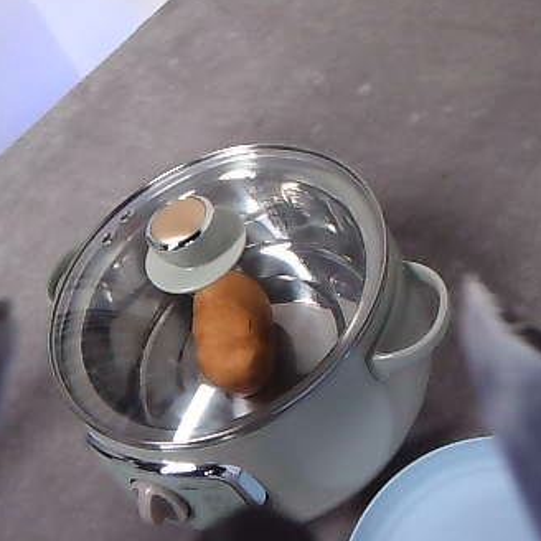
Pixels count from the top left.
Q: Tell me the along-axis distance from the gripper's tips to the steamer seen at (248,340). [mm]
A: Approximately 304 mm.
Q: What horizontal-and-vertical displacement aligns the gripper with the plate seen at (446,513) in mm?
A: Slide 125 mm to the right and 291 mm down.
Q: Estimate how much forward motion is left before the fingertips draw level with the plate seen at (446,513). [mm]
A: 238 mm forward.
